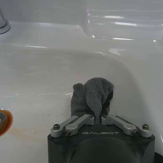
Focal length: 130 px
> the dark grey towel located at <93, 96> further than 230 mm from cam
no
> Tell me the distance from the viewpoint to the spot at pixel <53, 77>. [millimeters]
291 mm
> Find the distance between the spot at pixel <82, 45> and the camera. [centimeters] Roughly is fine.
26 cm
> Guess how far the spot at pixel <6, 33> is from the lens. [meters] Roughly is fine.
0.28 m
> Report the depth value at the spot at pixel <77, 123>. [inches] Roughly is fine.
5 in
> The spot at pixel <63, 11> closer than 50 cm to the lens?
yes
